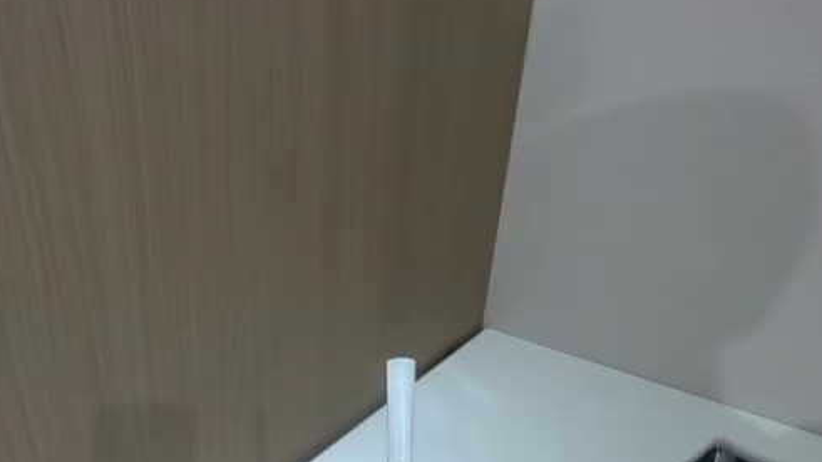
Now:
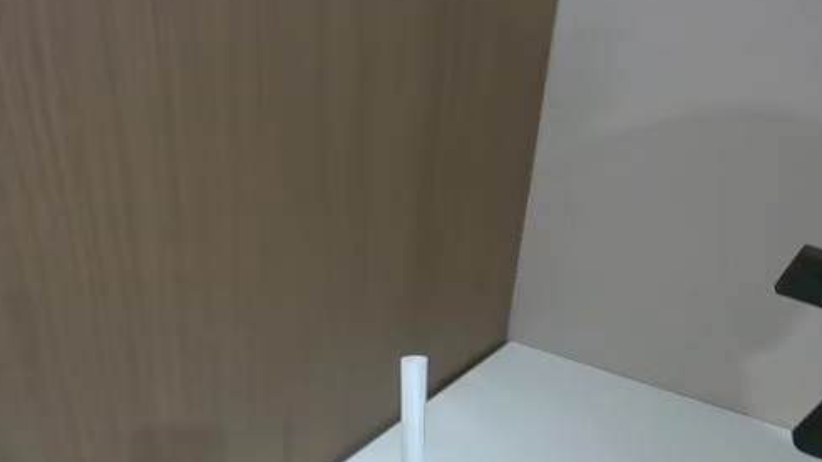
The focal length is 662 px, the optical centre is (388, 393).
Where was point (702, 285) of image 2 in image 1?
[682, 271]
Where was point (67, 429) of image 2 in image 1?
[22, 423]
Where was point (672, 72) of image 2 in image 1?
[652, 53]
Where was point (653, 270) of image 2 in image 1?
[633, 256]
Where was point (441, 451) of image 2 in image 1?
[420, 442]
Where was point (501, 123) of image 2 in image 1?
[479, 103]
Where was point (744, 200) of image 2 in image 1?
[724, 184]
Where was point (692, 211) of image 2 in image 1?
[672, 196]
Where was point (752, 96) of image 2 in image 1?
[733, 77]
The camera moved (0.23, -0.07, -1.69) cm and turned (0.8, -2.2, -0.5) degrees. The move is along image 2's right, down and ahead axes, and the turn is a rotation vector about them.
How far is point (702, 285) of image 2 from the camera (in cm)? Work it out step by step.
In image 1: (682, 271)
Lens distortion: small
Corrected for the turn = (682, 271) rotated by (-0.8, 2.2, 0.5) degrees = (713, 281)
Shift in x = 713 - 702 = 11 px
Pixels from centre = 713 - 388 = 325 px
Depth = (focal length * move right - pixels from centre * move ahead) / shift = (662 * 0.23 - 325 * (-1.69)) / 11 = (152.26 - (-549.25)) / 11 = 701.51 / 11 = 63.8 cm
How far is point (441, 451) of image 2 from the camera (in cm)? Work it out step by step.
In image 1: (420, 442)
Lens distortion: small
Corrected for the turn = (420, 442) rotated by (-0.8, 2.2, 0.5) degrees = (445, 452)
Shift in x = 445 - 441 = 4 px, too small to triangulate
Depth: about 54.5 cm
